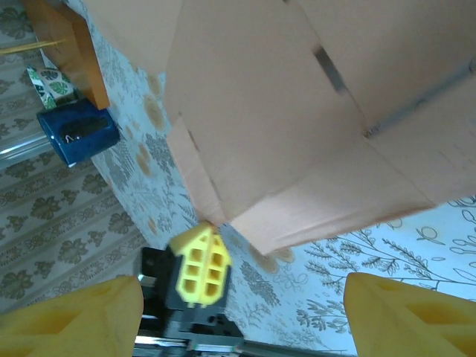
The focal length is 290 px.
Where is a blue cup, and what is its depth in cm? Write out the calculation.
Pixel: (79, 130)
Endpoints: (67, 104), (92, 155)
Size in pixels = √((92 − 67)² + (155 − 104)²) = 57 px
True size ≈ 8.0 cm
Distance from the camera = focal length × true size ÷ size in pixels = 290 × 8.0 ÷ 57 = 40.7 cm
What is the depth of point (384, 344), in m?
0.070
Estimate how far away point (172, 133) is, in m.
0.272
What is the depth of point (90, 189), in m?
0.832
